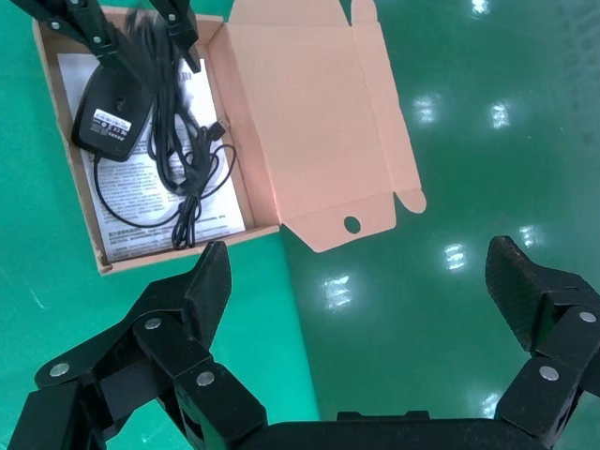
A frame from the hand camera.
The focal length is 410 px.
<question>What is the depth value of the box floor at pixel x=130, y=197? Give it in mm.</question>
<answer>430 millimetres</answer>
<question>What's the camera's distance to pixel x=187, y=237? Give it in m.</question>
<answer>0.448 metres</answer>
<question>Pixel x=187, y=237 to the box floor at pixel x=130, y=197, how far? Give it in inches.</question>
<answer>2.7 inches</answer>
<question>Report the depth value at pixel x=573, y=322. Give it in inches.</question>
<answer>3.6 inches</answer>
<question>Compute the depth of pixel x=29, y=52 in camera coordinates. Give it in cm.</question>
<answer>40.2 centimetres</answer>
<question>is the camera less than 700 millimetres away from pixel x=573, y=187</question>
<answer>No</answer>
